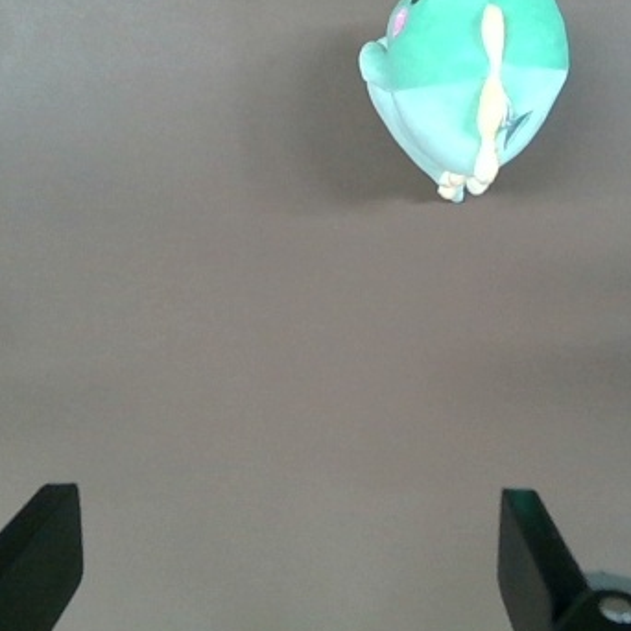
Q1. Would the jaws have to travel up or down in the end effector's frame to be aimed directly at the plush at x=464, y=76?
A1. up

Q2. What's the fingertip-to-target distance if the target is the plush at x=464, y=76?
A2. approximately 11.0 inches

